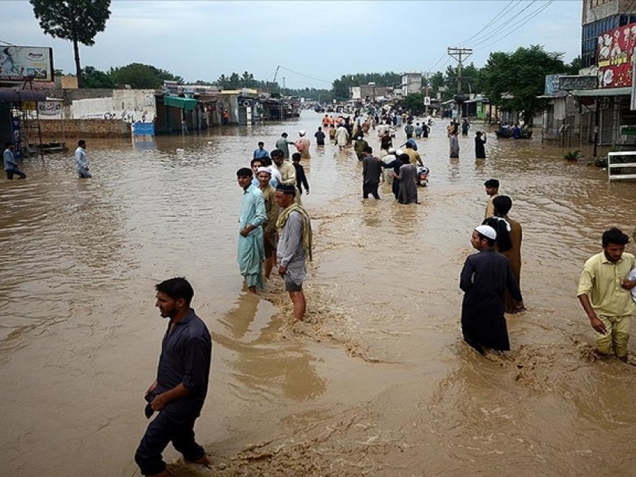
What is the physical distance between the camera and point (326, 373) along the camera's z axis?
5867 millimetres

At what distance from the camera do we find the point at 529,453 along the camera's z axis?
435 cm

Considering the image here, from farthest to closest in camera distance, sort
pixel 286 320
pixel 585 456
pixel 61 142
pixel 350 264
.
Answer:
pixel 61 142 > pixel 350 264 > pixel 286 320 > pixel 585 456

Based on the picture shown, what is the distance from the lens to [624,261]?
17.3 feet

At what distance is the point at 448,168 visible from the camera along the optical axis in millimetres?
22185

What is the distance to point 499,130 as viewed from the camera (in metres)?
39.2

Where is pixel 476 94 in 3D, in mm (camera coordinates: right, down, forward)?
(18178, -16589, 72073)

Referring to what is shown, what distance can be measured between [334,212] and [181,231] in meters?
3.41

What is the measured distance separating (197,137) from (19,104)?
15.8m

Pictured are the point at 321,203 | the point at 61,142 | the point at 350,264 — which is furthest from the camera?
the point at 61,142

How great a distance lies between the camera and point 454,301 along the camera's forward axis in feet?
25.4

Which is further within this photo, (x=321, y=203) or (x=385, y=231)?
(x=321, y=203)

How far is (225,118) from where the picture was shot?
201 ft

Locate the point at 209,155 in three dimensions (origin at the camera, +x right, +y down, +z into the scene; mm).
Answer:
(-4790, -3716, 29055)

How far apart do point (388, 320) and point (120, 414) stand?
10.2 ft

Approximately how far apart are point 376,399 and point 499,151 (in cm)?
2524

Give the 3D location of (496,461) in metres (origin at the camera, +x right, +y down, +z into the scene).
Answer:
(1.22, 1.53, 4.28)

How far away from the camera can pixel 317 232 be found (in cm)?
1197

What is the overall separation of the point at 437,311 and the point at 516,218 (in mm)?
6263

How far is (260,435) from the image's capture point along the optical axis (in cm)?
482

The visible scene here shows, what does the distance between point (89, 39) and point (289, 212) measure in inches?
2622

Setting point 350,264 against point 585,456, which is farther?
point 350,264

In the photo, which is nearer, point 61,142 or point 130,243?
point 130,243
